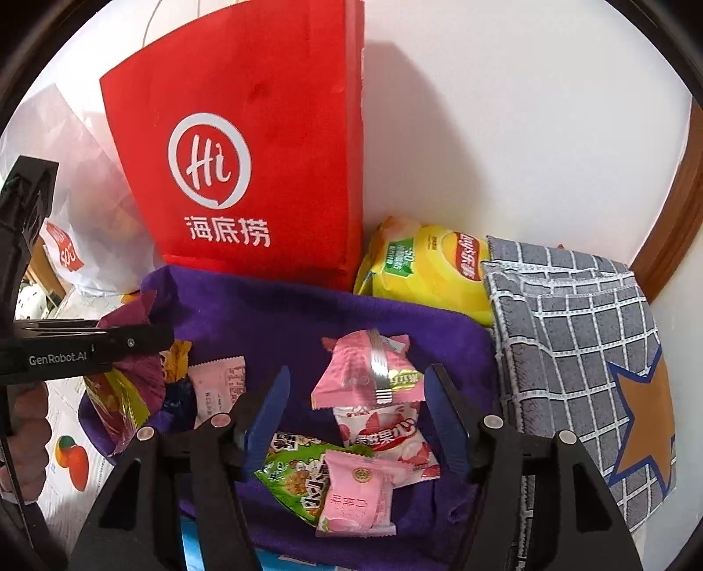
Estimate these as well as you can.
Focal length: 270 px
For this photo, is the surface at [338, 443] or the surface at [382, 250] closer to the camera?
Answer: The surface at [338, 443].
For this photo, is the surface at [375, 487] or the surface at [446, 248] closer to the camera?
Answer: The surface at [375, 487].
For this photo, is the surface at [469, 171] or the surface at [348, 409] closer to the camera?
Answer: The surface at [348, 409].
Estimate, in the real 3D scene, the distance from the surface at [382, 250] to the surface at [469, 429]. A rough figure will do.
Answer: About 20cm.
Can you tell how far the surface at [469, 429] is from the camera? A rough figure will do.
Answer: About 7cm.
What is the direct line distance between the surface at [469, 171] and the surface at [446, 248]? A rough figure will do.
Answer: About 9cm.
